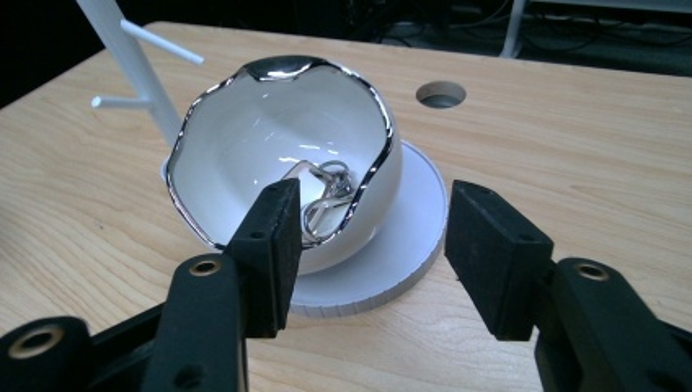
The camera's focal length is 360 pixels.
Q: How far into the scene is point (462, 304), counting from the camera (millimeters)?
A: 215 millimeters
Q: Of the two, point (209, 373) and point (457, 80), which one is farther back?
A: point (457, 80)
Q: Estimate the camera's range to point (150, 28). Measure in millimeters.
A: 602 millimeters
